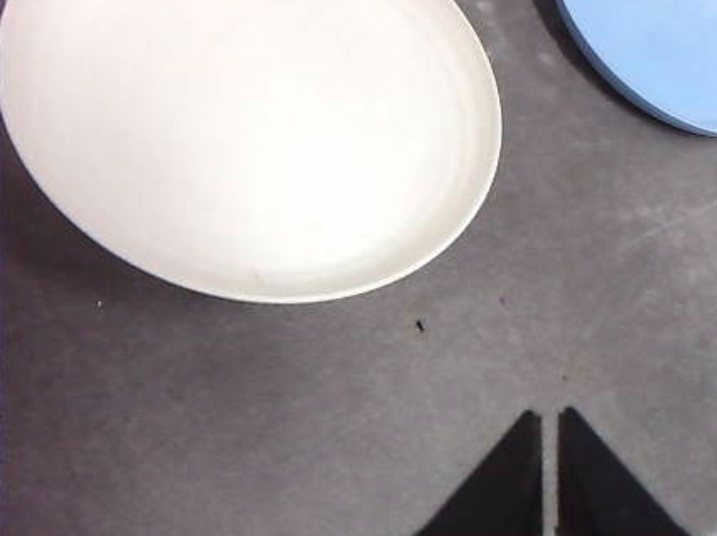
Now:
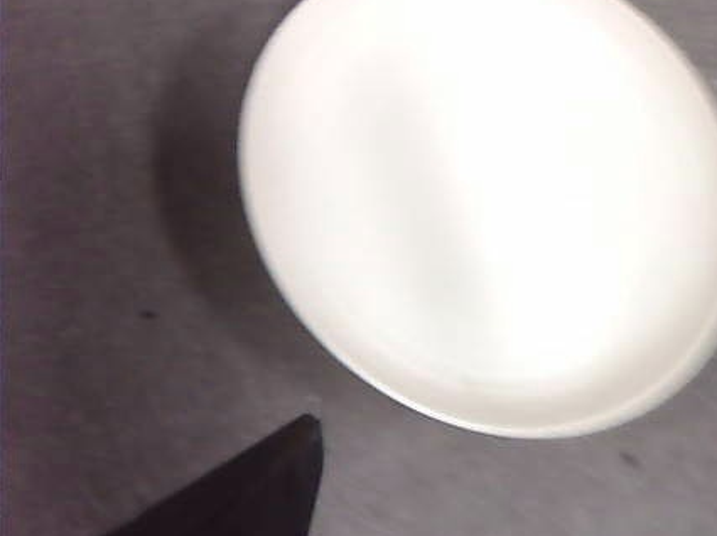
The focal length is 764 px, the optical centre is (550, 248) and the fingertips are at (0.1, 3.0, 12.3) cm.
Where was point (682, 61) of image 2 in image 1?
out of view
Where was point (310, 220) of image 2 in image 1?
[79, 146]
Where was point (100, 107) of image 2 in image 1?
out of view
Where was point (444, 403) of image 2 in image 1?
[226, 285]
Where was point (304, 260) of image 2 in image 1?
[76, 179]
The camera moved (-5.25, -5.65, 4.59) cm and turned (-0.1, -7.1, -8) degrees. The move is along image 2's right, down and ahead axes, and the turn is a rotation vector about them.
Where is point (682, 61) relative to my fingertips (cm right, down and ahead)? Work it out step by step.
Match in image 1: out of view, so can't triangulate
Estimated depth: about 35.6 cm
Right of the camera = (x - centre x) * depth / focal length = (682 - 550) * 35.6 / 764 = 6.2 cm
Down from the camera = (y - centre y) * depth / focal length = (61 - 248) * 35.6 / 764 = -8.7 cm
From the fingertips = (right, down, depth) - fingertips = (6.2, -8.7, 35.6) - (0.1, 3.0, 12.3) = (6.1, -11.7, 23.3) cm
Would closing now pinch that exact spot? no
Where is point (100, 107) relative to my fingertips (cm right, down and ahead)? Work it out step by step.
Match in image 1: out of view, so can't triangulate
Estimated depth: about 27.2 cm
Right of the camera = (x - centre x) * depth / focal length = (100 - 550) * 27.2 / 764 = -16.0 cm
Down from the camera = (y - centre y) * depth / focal length = (107 - 248) * 27.2 / 764 = -5.0 cm
From the fingertips = (right, down, depth) - fingertips = (-16.0, -5.0, 27.2) - (0.1, 3.0, 12.3) = (-16.1, -8.0, 14.9) cm
Would closing now pinch that exact spot? no
